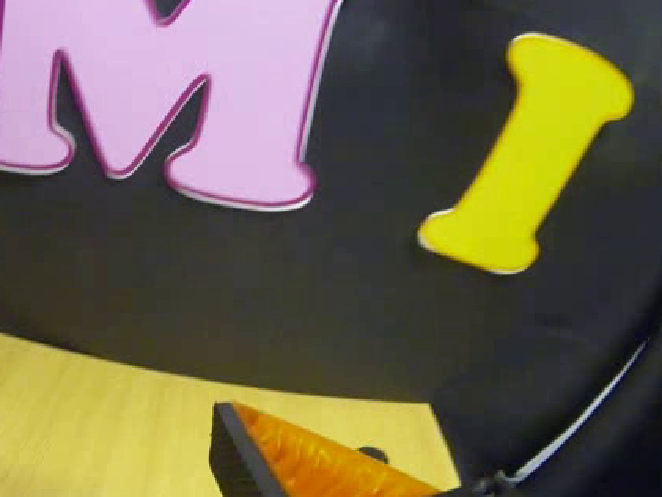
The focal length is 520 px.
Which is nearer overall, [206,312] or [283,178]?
[283,178]

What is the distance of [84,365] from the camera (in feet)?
2.061

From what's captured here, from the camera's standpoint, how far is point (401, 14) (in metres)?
0.439

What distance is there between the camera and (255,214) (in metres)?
0.538

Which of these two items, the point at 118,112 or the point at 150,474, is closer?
the point at 118,112

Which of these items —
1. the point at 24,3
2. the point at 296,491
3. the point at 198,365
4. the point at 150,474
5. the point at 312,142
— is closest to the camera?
the point at 296,491

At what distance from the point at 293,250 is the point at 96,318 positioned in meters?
0.270

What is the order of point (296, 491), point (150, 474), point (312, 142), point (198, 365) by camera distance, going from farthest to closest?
point (198, 365) → point (150, 474) → point (312, 142) → point (296, 491)

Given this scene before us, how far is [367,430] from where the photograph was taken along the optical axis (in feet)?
2.491

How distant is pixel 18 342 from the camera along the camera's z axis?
23.79 inches

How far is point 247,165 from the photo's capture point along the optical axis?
19.72 inches

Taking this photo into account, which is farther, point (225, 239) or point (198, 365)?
point (198, 365)

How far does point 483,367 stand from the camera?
2.410 feet

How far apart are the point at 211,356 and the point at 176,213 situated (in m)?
0.257

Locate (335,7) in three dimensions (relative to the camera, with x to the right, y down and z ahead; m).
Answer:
(0.025, -0.243, 0.424)

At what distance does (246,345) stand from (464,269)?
30.3 cm

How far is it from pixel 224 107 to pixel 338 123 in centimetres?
11.7

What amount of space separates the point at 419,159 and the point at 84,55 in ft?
1.182

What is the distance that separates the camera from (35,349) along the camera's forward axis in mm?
614

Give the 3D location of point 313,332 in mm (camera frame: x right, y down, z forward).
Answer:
(-17, 122, 660)

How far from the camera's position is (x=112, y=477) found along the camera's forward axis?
1.732 ft

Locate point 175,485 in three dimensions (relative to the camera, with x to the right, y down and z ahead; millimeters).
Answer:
(-158, 347, 565)

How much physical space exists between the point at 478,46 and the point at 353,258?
29.6 cm
